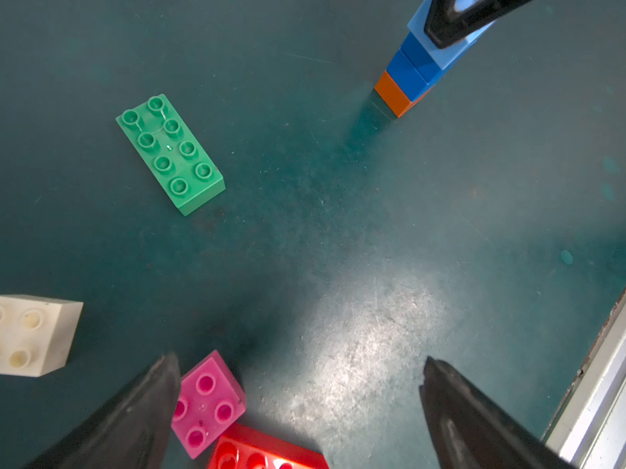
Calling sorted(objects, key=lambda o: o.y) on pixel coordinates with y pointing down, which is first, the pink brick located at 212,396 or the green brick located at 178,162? the green brick
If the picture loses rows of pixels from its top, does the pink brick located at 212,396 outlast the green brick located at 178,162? yes
